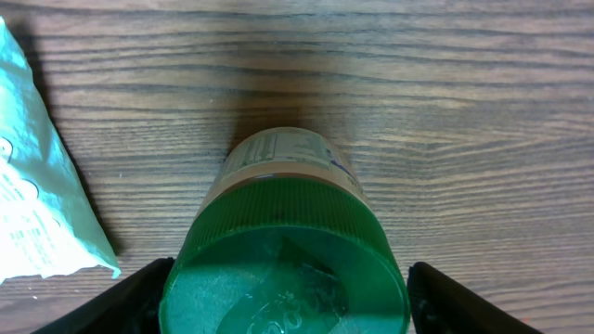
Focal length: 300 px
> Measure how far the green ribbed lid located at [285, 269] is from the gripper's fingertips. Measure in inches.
1.1
